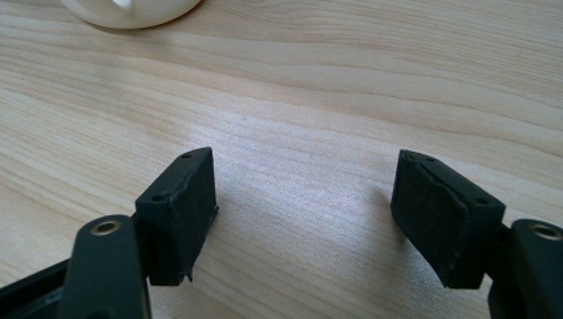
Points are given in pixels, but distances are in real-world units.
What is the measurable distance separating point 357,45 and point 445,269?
4.59 inches

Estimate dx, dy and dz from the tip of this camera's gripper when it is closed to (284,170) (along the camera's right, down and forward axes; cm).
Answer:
(-0.7, -0.2, 0.1)

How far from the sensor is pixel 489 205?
0.060m

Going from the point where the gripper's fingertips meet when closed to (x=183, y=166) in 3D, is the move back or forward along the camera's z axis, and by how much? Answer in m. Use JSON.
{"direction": "back", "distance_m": 0.035}

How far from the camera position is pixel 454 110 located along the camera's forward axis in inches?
5.08

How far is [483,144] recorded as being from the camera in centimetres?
12.1

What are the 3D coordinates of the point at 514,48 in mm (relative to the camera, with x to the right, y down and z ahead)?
(121, -58, 149)

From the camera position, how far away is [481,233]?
0.202 feet

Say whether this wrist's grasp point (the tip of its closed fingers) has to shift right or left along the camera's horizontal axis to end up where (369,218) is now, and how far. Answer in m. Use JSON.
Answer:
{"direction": "right", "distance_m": 0.023}

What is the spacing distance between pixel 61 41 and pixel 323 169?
149 mm

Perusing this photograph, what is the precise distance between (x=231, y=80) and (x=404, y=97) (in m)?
0.080

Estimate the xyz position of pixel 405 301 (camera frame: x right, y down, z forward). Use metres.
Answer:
(0.040, 0.045, 0.091)

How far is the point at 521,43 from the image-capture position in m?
0.151

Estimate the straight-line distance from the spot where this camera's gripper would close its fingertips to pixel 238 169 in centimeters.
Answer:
2.6

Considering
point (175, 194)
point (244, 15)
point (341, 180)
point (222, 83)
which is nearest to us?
point (175, 194)

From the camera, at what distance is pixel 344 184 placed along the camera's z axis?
0.364ft

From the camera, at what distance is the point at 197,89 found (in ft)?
0.435

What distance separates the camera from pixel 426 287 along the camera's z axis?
9.3cm

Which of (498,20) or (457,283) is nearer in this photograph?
(457,283)

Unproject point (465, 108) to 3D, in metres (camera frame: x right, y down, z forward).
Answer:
(0.083, -0.023, 0.130)

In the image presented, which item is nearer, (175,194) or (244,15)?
(175,194)

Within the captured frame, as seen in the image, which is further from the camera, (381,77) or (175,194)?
(381,77)

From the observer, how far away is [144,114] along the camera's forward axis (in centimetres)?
12.5

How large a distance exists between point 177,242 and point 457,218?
63mm

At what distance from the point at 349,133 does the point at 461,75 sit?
0.223ft

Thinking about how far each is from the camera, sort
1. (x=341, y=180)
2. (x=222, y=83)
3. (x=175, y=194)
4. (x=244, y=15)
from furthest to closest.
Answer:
1. (x=244, y=15)
2. (x=222, y=83)
3. (x=341, y=180)
4. (x=175, y=194)

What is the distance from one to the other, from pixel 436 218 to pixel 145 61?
0.461ft
